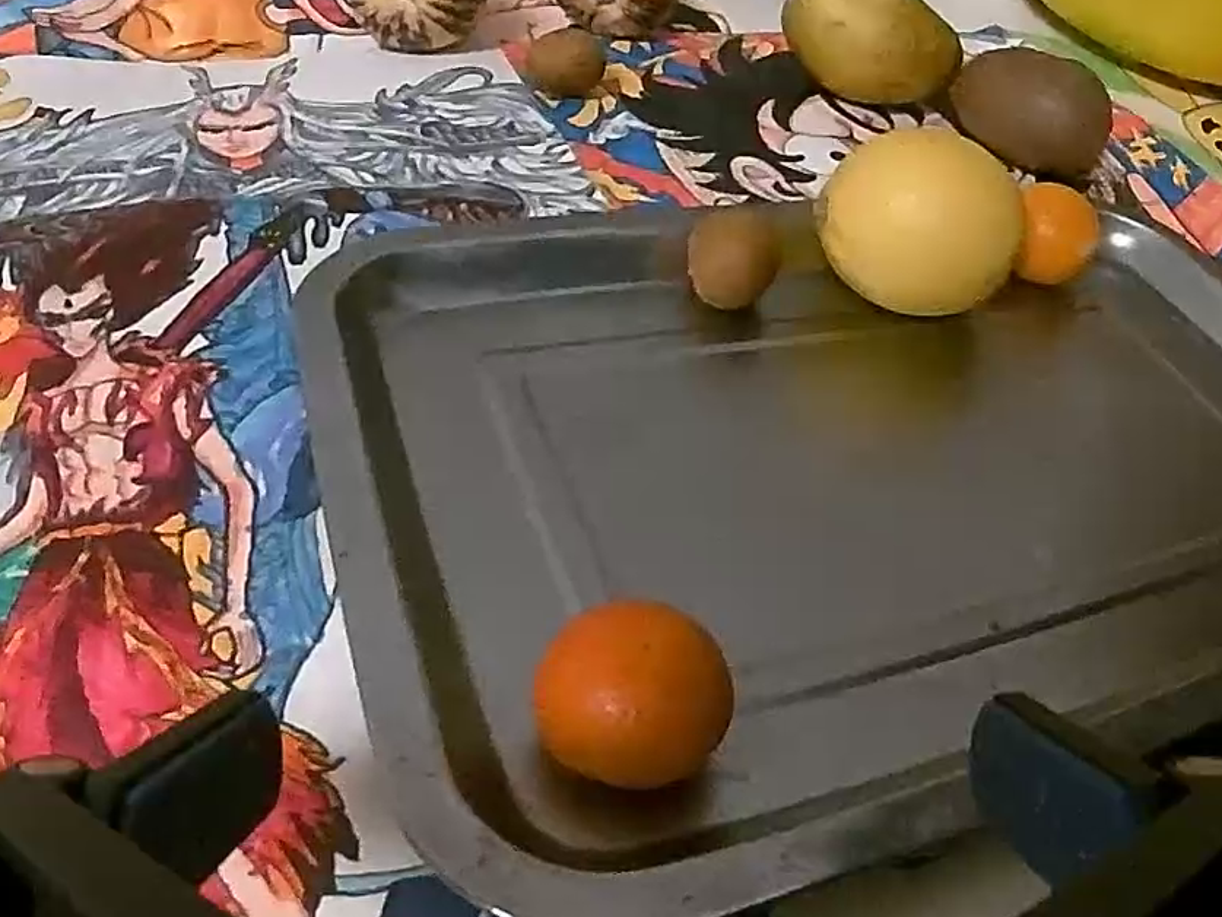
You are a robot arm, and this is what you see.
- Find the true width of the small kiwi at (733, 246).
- That'd be about 1.0in.
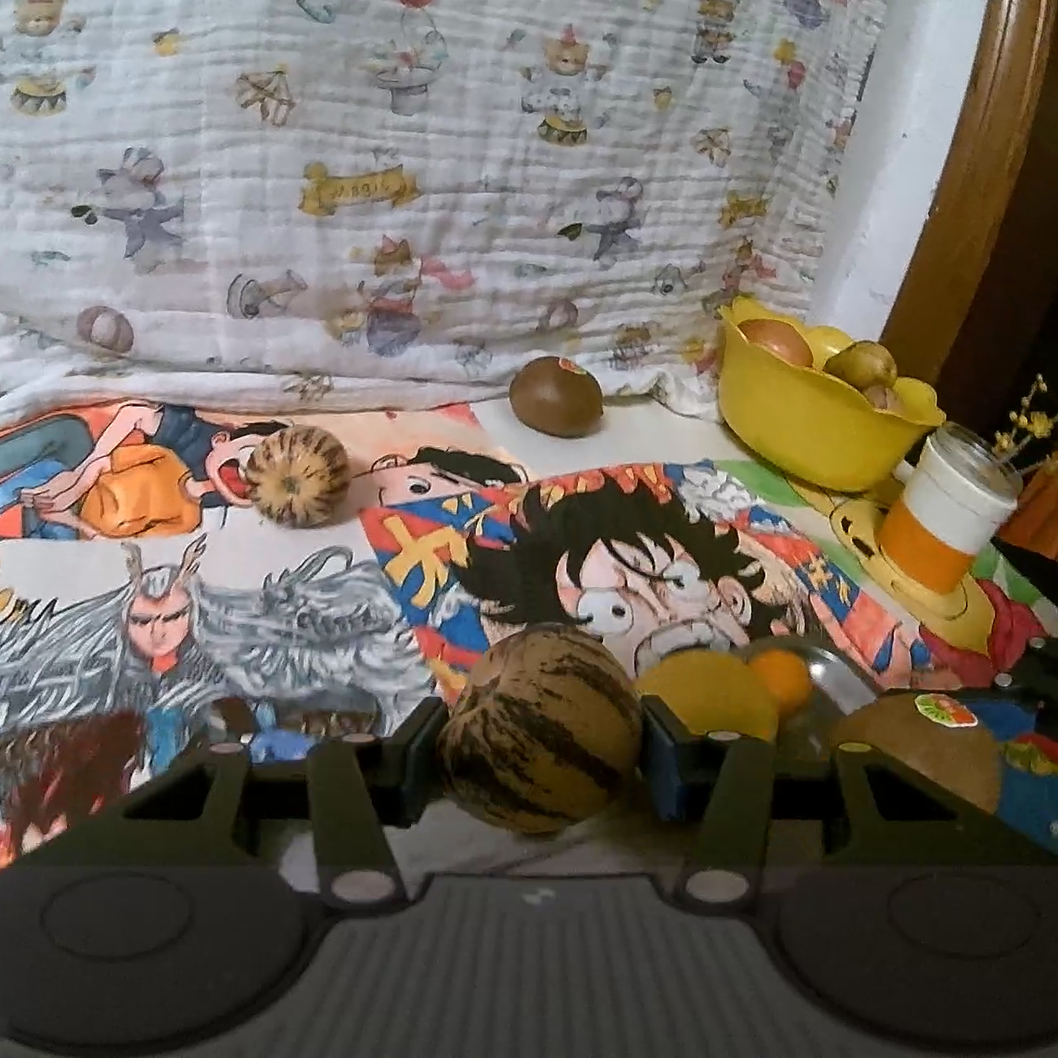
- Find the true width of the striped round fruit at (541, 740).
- That'd be about 1.6in.
